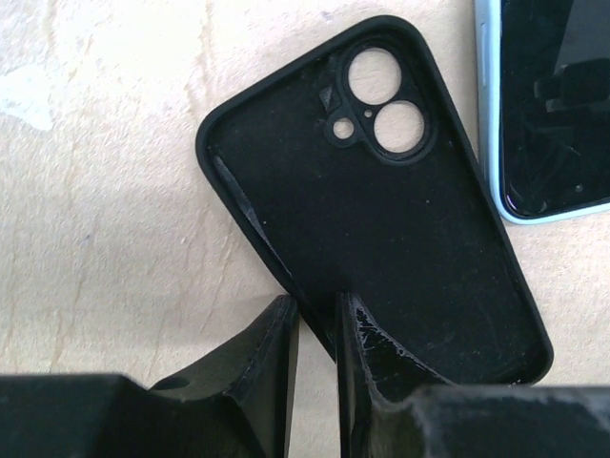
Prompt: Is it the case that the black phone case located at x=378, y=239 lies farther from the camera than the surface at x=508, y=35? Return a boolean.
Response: True

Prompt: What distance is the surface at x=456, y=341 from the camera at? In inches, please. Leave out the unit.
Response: 6.2

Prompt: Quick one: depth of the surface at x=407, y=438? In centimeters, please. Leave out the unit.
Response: 3.3

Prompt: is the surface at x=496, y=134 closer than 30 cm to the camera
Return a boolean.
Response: True

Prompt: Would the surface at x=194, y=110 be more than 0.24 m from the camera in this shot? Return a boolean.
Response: False

